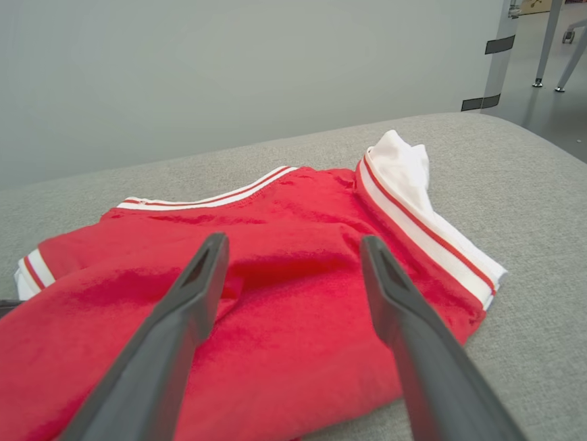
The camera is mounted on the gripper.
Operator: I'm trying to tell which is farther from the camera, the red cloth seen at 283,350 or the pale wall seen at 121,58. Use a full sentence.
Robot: When the red cloth seen at 283,350 and the pale wall seen at 121,58 are compared by camera distance, the farther is the pale wall.
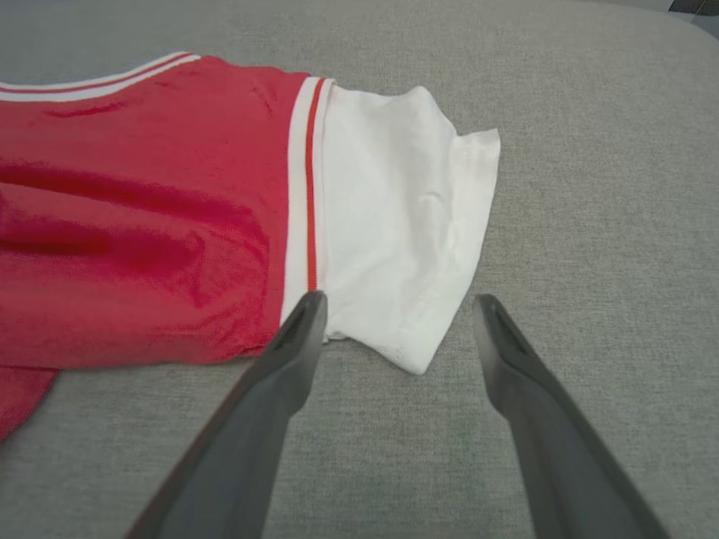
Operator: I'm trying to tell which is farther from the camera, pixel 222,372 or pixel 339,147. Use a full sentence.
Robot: When pixel 222,372 and pixel 339,147 are compared by camera distance, the farther is pixel 339,147.
